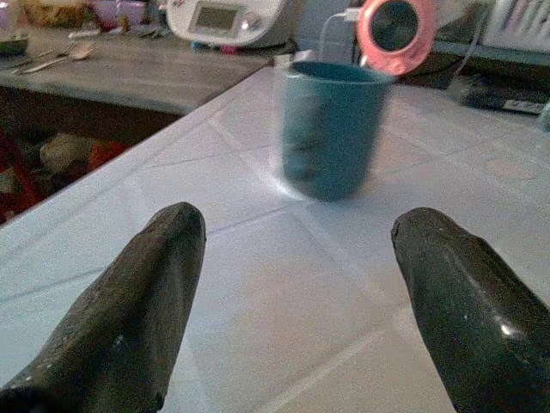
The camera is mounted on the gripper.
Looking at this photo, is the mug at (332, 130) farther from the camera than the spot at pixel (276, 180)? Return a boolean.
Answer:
false
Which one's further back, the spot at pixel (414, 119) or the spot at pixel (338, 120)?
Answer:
The spot at pixel (414, 119) is the farther one.
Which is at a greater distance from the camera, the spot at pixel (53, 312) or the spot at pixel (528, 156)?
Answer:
My answer is the spot at pixel (528, 156).
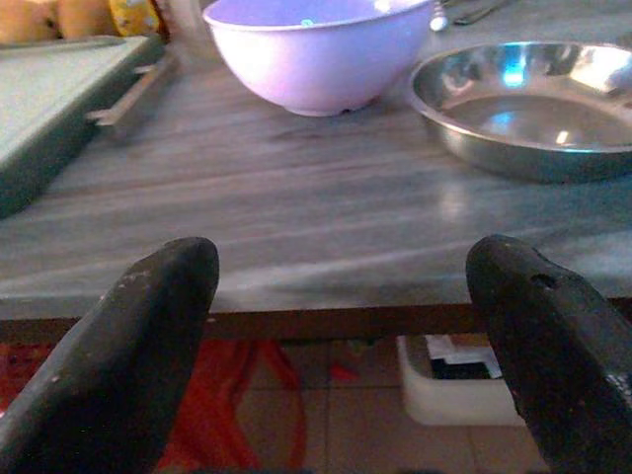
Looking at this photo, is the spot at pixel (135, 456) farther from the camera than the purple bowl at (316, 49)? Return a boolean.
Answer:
false
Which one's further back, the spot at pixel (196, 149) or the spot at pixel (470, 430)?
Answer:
The spot at pixel (470, 430) is the farther one.
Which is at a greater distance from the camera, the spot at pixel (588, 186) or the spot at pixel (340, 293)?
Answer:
My answer is the spot at pixel (588, 186).
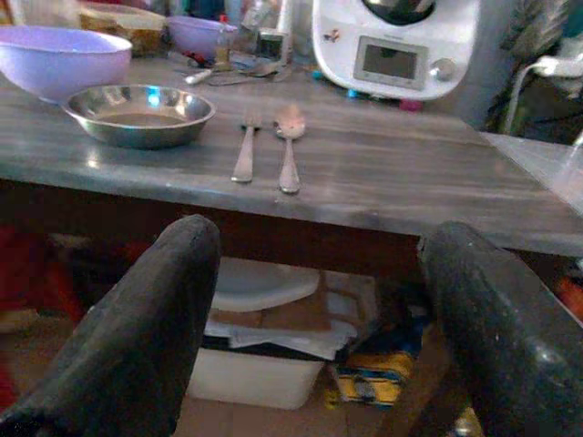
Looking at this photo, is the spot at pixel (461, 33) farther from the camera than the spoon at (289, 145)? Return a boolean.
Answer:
true
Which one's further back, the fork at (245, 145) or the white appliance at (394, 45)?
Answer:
The white appliance is the farther one.
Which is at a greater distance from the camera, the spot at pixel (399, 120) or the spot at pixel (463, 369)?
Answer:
My answer is the spot at pixel (399, 120).
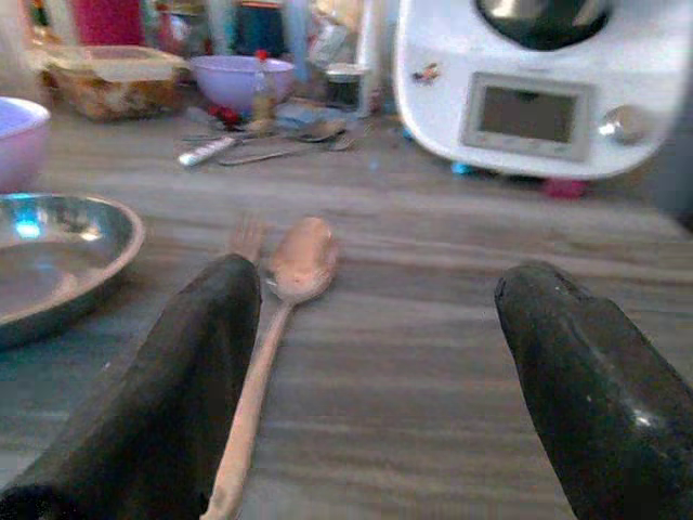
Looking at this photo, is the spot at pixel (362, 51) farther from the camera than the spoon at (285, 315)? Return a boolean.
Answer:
true
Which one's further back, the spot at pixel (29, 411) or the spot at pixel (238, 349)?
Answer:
The spot at pixel (29, 411) is the farther one.
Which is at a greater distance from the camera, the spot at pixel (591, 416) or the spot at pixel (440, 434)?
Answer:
My answer is the spot at pixel (440, 434).
